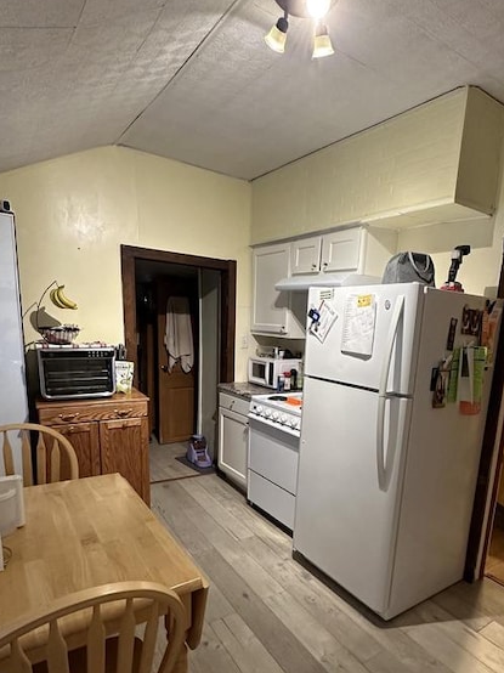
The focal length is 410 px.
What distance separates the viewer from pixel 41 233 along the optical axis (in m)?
3.16

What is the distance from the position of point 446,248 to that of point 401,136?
2.21 ft

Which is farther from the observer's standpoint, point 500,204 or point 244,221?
point 244,221

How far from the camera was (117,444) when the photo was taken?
2.90 metres

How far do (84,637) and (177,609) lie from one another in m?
0.30

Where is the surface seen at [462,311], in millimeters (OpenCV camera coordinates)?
(1015, -104, 1914)

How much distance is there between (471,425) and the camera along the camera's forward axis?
205cm

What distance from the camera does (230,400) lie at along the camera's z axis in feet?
11.4

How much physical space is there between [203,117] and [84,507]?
7.58 feet

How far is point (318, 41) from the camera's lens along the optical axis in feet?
5.25

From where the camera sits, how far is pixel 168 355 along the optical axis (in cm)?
490

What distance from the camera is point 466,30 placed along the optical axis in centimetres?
173

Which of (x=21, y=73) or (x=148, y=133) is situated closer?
(x=21, y=73)

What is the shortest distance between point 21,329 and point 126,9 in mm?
1800

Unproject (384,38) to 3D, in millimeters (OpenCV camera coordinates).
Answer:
(553, -1175, 1840)

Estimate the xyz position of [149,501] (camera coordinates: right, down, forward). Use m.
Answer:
(-0.77, 1.29, 3.05)

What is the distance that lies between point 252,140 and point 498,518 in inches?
135

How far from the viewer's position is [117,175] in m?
3.39

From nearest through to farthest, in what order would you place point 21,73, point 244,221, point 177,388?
point 21,73 → point 244,221 → point 177,388

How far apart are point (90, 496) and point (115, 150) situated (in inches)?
104

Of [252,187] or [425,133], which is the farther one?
[252,187]

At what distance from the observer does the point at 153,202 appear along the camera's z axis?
3.53m

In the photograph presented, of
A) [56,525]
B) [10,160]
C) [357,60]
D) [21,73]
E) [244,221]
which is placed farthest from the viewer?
[244,221]
